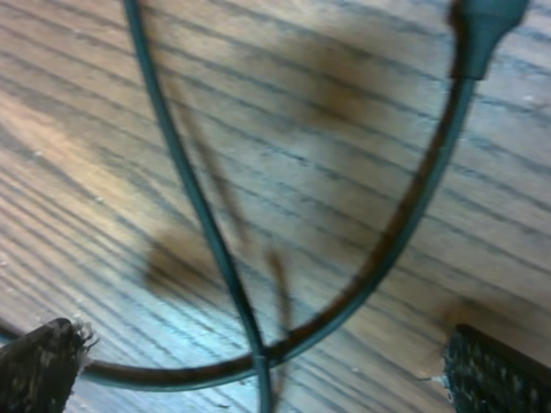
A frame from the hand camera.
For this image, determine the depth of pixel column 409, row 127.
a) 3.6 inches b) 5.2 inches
a

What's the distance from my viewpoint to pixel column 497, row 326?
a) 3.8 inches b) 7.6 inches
a

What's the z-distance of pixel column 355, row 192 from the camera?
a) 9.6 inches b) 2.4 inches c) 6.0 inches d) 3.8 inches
d

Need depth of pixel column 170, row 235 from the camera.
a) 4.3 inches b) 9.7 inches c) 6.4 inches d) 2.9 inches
a

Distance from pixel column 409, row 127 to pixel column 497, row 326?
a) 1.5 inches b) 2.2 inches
b

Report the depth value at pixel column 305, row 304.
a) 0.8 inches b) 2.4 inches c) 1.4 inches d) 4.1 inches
d

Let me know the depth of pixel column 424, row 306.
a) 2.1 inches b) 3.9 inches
b

